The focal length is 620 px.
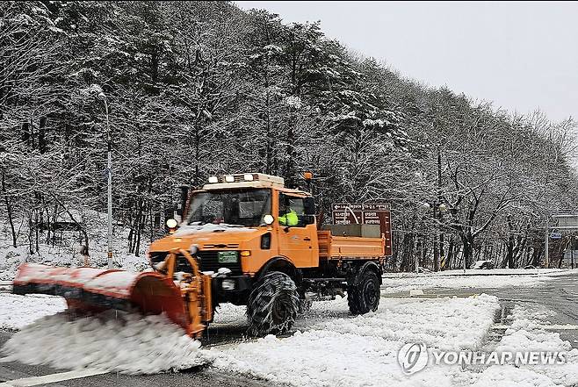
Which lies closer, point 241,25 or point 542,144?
point 241,25

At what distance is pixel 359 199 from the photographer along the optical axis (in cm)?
3922

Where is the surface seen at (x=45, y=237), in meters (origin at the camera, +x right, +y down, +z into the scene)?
(-12.50, 2.25, 31.81)

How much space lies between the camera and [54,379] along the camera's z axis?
23.4 ft

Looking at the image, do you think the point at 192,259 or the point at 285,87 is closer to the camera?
the point at 192,259

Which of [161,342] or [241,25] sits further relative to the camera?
[241,25]

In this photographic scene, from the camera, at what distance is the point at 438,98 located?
6028cm

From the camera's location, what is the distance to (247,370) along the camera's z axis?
7.61m

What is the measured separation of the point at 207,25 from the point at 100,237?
13.4 meters

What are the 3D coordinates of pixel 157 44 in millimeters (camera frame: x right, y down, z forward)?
(-7435, -8455, 35125)

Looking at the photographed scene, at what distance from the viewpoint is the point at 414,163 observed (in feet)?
144

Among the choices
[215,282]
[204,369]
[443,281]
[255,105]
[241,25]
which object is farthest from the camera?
[241,25]

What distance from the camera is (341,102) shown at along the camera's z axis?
135 ft

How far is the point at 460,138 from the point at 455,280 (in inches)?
881

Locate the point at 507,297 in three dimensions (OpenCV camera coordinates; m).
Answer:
(6.75, 3.23, 19.17)

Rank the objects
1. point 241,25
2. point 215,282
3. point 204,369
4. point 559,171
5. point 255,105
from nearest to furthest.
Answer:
point 204,369 → point 215,282 → point 255,105 → point 241,25 → point 559,171

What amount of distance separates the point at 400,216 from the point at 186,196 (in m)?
31.9

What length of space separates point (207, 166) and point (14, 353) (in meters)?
23.2

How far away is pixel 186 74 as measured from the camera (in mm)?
33344

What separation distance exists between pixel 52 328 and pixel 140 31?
3283cm

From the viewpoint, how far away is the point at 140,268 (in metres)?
29.0

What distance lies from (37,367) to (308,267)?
5.56 m

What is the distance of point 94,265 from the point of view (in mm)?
29688
